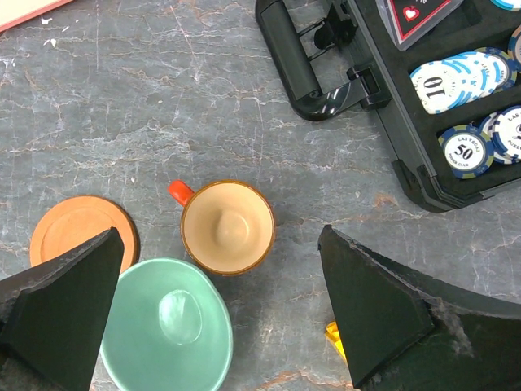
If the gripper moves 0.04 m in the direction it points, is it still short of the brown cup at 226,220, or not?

Yes.

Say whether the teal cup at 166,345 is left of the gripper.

Yes.

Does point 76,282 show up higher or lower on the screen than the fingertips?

Lower.

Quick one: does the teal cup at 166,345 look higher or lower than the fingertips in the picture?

Lower.

